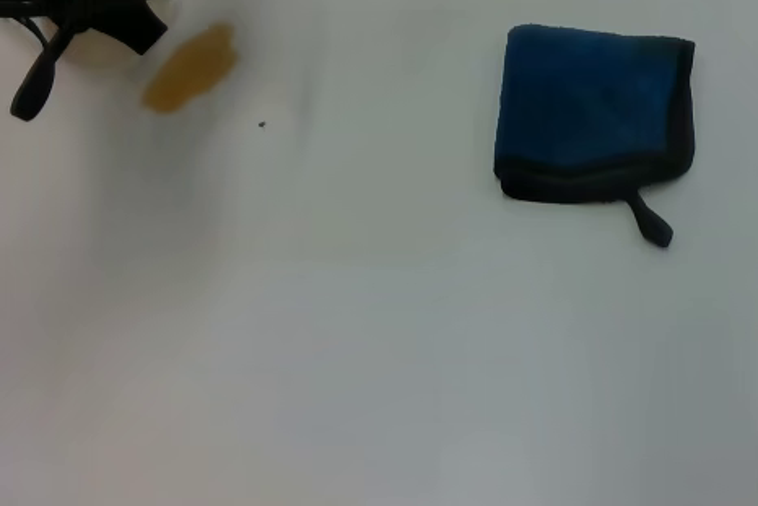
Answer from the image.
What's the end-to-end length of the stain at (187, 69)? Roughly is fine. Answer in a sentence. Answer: My estimate is 67 millimeters.
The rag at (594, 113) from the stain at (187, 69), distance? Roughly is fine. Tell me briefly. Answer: Estimated: 260 millimeters.
